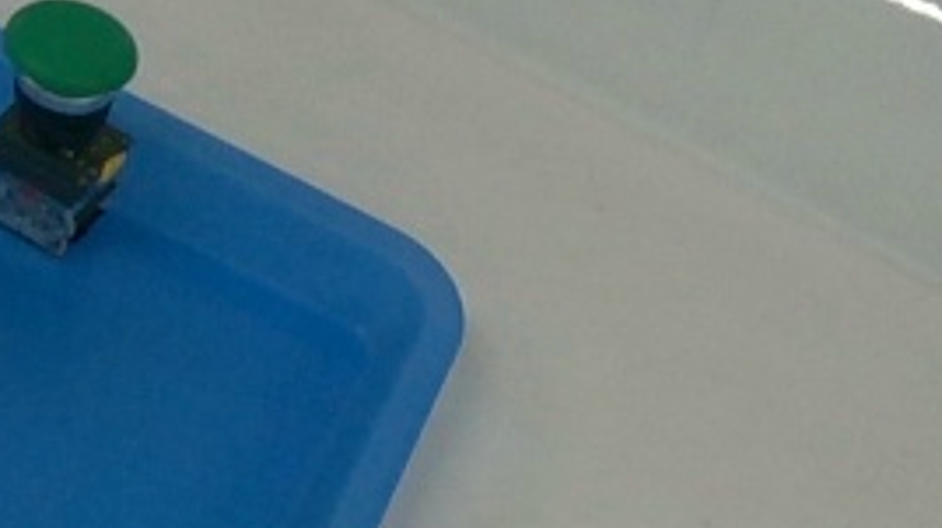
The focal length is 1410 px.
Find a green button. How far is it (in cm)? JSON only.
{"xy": [75, 50], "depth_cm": 40.0}
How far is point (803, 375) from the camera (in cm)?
55.3
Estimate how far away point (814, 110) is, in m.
0.610
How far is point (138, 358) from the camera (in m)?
0.436
